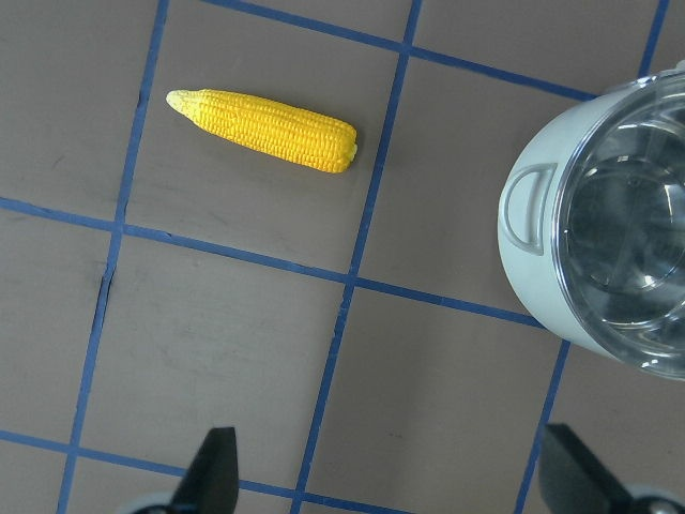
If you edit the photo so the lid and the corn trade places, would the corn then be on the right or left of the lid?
Right.

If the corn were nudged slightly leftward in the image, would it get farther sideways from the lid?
Yes.

